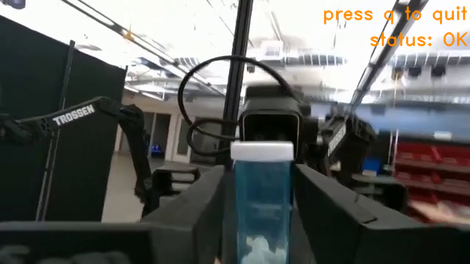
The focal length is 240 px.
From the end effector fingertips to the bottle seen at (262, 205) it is 0.017m.
